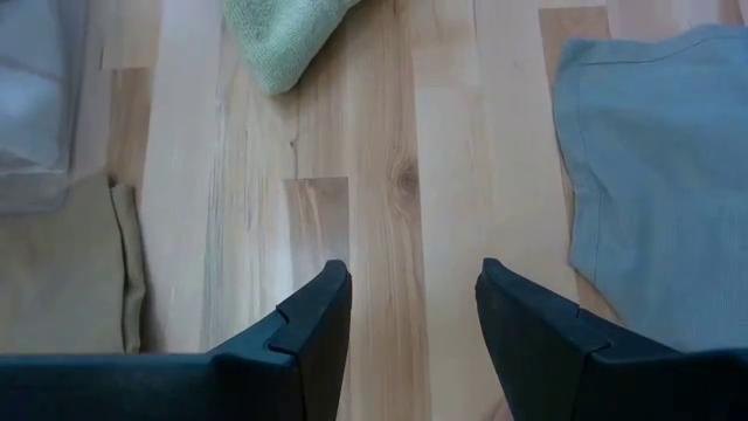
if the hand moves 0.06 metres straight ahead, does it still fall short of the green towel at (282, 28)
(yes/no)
Yes
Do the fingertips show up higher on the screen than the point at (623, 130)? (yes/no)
No
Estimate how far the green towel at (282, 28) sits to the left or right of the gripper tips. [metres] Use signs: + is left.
+0.067
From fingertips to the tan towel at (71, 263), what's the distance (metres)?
0.217
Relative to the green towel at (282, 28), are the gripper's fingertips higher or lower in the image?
Lower
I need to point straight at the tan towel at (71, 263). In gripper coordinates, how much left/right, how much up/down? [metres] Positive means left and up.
(+0.189, -0.046)
